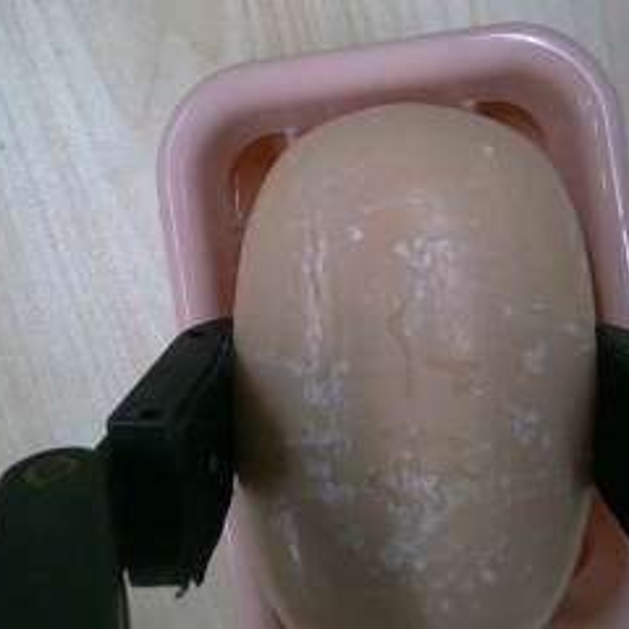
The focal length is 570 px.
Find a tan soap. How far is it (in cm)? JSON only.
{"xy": [412, 307], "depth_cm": 7.2}
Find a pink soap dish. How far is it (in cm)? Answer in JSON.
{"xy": [507, 72], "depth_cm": 10.2}
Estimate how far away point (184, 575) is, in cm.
7.0
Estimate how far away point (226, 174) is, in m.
0.105
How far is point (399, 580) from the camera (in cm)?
7.1
